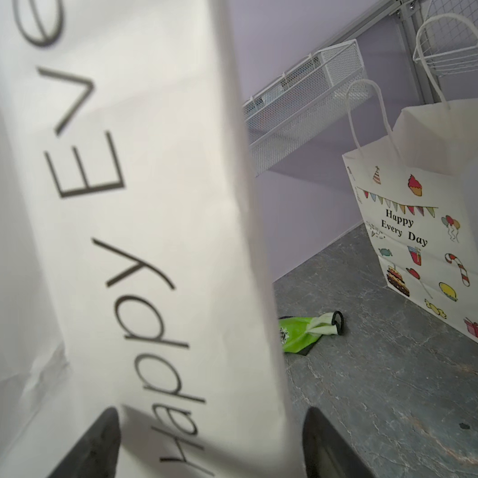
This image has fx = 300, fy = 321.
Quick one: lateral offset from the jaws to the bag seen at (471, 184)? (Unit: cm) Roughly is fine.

26 cm right

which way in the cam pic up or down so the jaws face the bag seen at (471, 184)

up

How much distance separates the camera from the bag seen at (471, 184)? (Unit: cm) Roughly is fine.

31 cm

